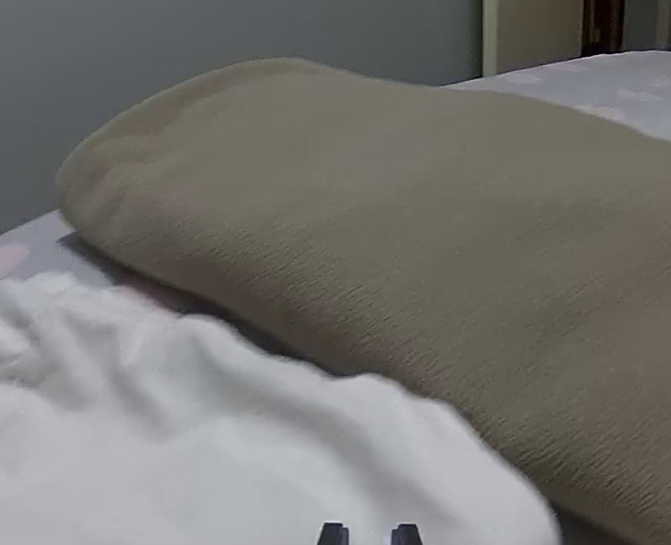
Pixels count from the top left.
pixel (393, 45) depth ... 1793 millimetres
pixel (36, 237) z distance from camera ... 520 millimetres
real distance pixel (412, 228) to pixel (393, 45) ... 1640 millimetres
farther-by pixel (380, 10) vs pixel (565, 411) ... 1511 millimetres
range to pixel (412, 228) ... 292 millimetres
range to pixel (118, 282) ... 408 millimetres
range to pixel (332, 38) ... 1643 millimetres
